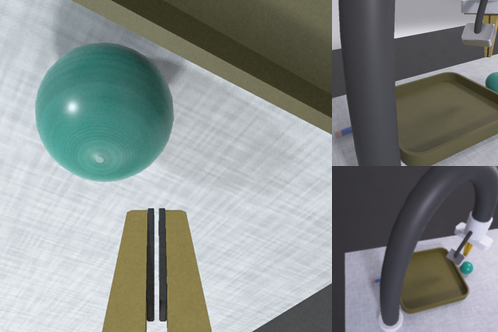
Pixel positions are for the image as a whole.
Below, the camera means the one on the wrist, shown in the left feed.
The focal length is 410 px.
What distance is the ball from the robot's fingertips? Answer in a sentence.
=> The separation between the fingertips and the ball measures 6.0 cm.
